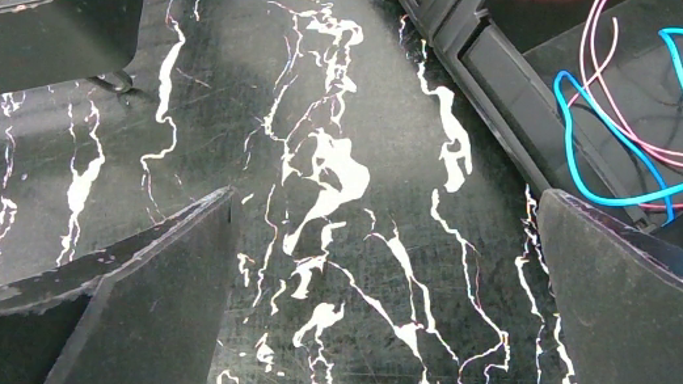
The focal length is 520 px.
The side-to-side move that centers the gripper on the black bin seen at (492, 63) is 3.9 centimeters right.
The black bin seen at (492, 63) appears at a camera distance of 19.7 centimeters.
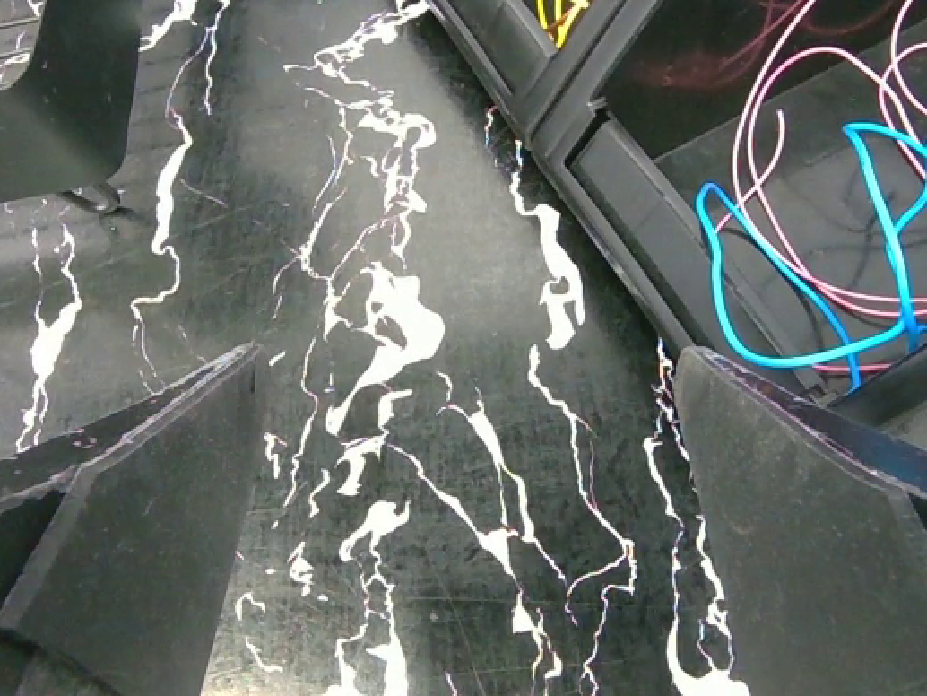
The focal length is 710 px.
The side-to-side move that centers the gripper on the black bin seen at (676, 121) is 6.6 centimeters right.
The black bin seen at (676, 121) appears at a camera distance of 22.7 centimeters.
